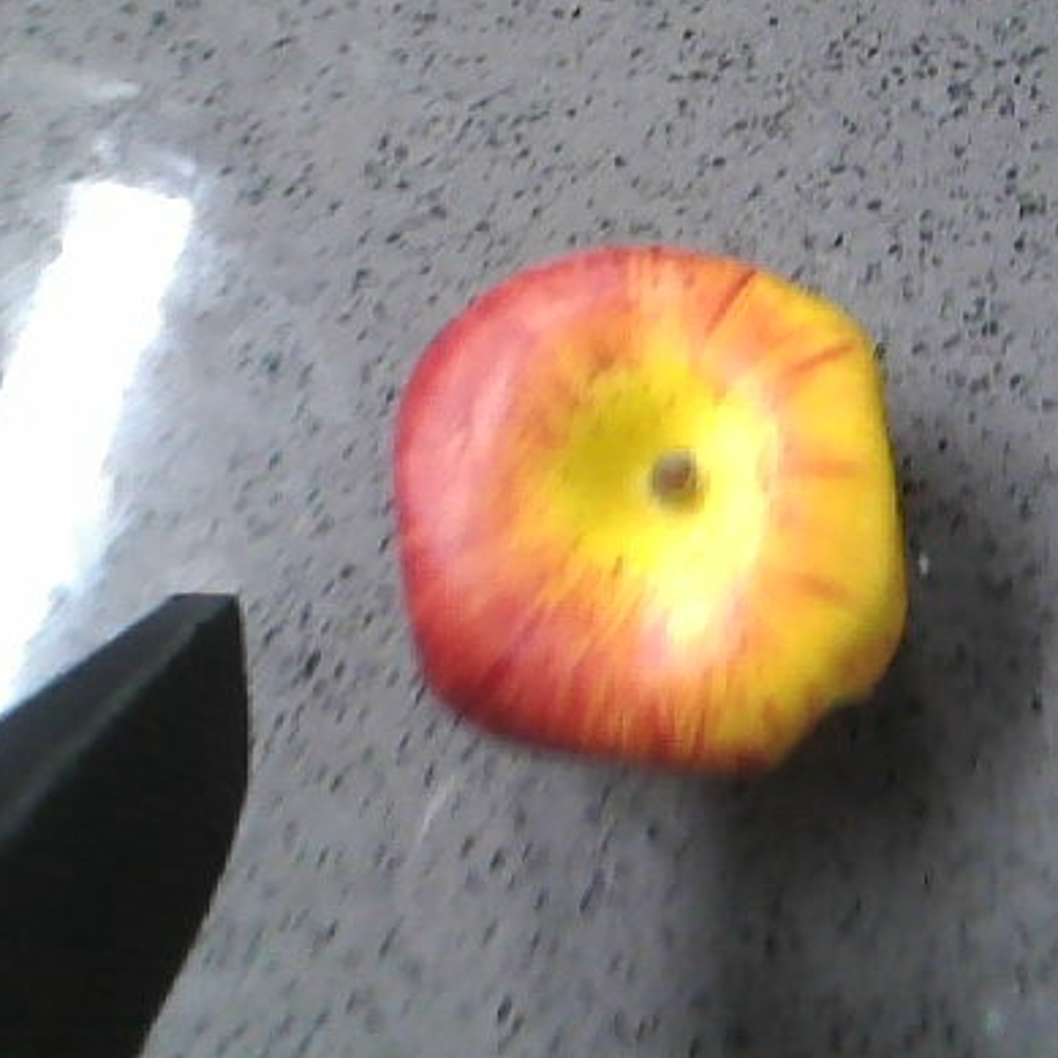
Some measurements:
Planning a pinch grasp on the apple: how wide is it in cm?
5.9 centimetres.
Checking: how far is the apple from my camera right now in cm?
15.9 centimetres.
